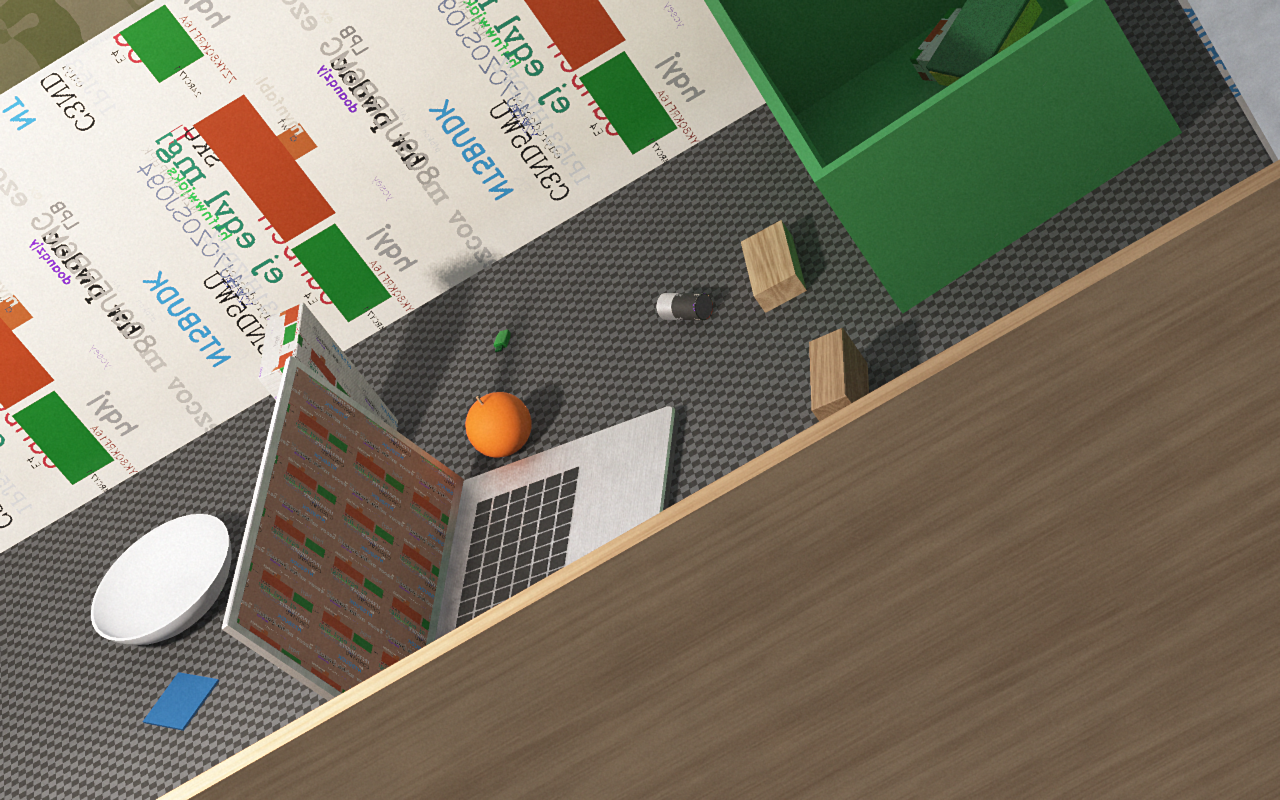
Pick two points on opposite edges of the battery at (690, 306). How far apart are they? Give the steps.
Real size ≈ 5.5 cm
Edge pixels: (657, 306), (712, 306)
Size in the image = 712 − 657 = 55 px
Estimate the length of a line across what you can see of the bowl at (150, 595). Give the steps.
Real size ≈ 15.7 cm
Edge pixels: (109, 638), (222, 524)
Size in the image = √((222 − 109)² + (638 − 524)²) = 161 px
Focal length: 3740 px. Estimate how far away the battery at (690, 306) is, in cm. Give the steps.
Distance from the camera = focal length × real size / size in the image = 3740 × 5.5 / 55 = 374.0 cm
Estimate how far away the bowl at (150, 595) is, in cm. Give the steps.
Distance from the camera = focal length × real size / size in the image = 3740 × 15.7 / 161 = 364.7 cm
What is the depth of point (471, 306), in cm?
379.0
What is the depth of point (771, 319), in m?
3.50
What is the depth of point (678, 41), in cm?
376.9
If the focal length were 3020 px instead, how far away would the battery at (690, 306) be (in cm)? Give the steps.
Distance from the camera = focal length × real size / size in the image = 3020 × 5.5 / 55 = 302.0 cm
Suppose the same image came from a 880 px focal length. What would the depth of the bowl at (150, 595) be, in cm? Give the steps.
Distance from the camera = focal length × real size / size in the image = 880 × 15.7 / 161 = 85.8 cm
